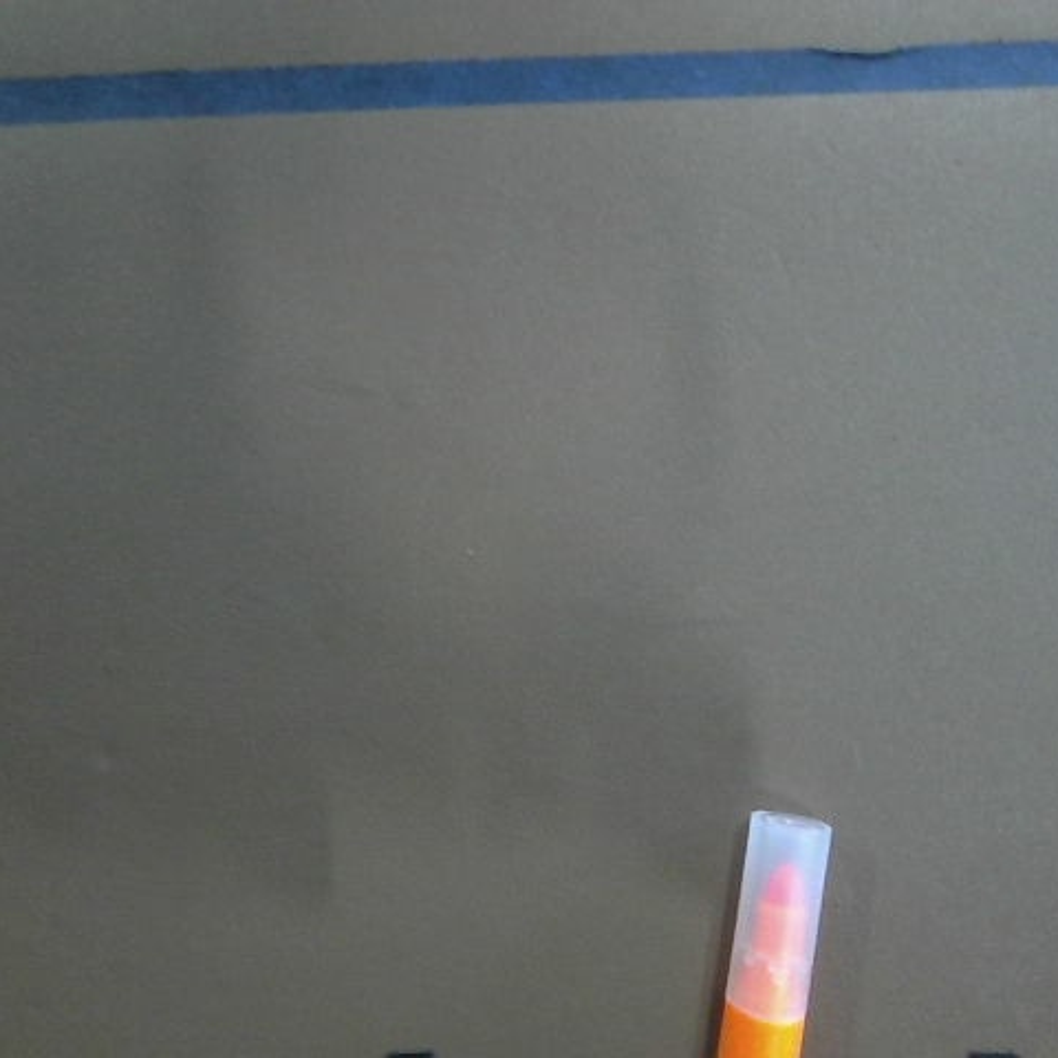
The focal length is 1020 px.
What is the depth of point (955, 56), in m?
0.215
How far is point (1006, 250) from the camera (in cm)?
21.3
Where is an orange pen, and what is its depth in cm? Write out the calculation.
Position in the image: (787, 847)
Edge pixels: (734, 932), (814, 944)
Span in pixels = √((814 − 734)² + (944 − 932)²) = 81 px
Real span ≈ 1.6 cm
Distance from the camera = focal length × real span / span in pixels = 1020 × 1.6 / 81 = 20.1 cm
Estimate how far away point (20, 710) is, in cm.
20.4
